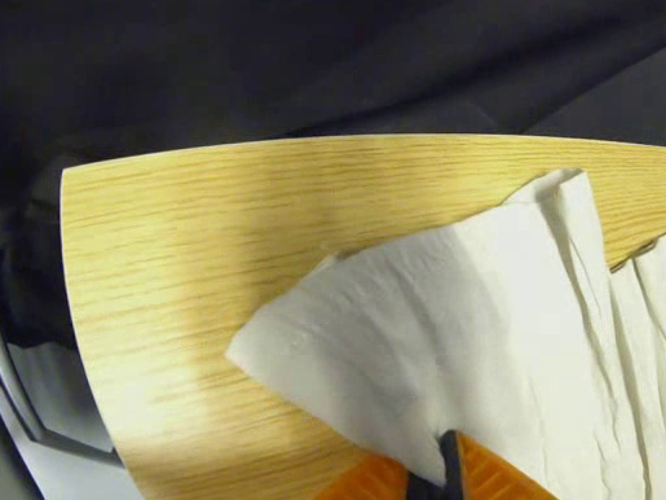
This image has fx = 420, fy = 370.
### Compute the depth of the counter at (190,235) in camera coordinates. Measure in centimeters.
Around 13.9 cm

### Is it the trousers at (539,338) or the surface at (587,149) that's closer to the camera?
The trousers at (539,338)

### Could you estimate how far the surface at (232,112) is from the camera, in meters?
Around 0.680 m

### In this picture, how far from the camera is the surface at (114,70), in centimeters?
Around 45.3 cm

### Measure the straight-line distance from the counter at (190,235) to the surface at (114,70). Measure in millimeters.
Around 484 mm

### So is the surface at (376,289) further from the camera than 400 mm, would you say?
Nope

